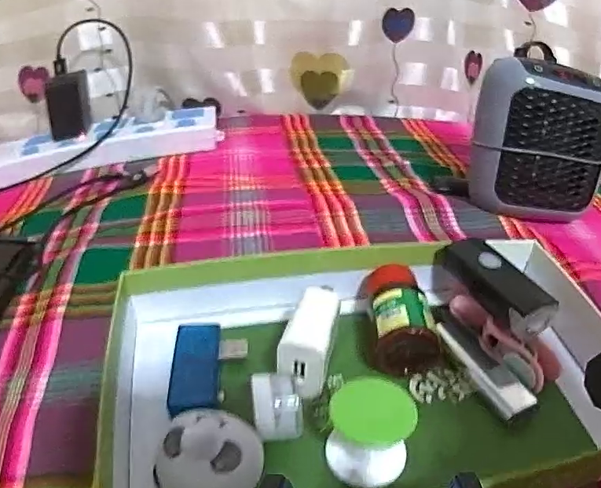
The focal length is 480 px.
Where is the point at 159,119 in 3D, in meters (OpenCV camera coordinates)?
(-0.147, -0.134, 0.482)

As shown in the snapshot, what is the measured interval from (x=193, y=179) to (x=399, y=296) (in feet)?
0.774

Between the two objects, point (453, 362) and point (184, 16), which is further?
point (184, 16)

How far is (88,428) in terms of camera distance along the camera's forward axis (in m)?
0.195

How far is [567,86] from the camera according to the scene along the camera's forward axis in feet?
1.015

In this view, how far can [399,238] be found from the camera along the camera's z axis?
0.334m

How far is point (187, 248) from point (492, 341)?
0.198 m

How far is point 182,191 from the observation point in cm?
39.0

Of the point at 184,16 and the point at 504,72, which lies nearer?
the point at 504,72

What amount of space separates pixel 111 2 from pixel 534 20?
493mm

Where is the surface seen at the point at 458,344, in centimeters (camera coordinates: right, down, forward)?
(7.9, 4.9, 22.9)

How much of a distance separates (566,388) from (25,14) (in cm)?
61.4

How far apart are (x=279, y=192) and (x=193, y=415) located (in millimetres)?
237

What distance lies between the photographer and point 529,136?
32.9cm

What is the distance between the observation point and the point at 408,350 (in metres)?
0.210

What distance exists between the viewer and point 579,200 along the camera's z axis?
1.143ft

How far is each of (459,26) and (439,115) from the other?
12.4cm

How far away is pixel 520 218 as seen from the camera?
371mm

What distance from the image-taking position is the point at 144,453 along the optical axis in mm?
183

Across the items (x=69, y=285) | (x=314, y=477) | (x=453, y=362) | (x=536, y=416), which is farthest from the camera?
(x=69, y=285)

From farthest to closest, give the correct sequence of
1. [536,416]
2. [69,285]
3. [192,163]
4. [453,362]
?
[192,163] > [69,285] > [453,362] > [536,416]

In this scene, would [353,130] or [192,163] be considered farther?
[353,130]

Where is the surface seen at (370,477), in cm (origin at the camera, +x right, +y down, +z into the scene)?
(2.6, 8.9, 16.8)
